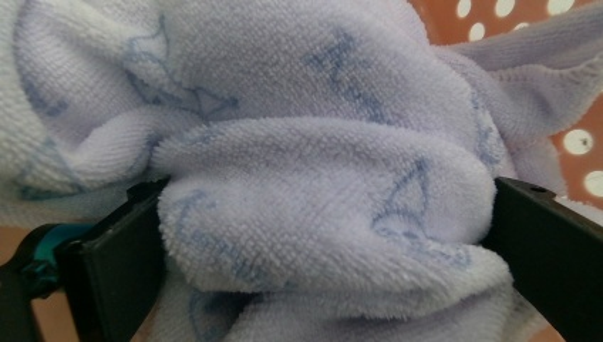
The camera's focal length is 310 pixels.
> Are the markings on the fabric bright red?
No, they're blue.
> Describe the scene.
A soft, pale lilac terry cloth with faint blue line drawings lies bunched up in folds, filling most of the view. Dark gripper fingers sit on either side of it. Behind it is an orange surface with rounded holes, perhaps part of a basket.
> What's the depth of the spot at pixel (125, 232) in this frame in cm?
Its depth is about 6.4 centimetres.
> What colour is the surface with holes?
Orange.
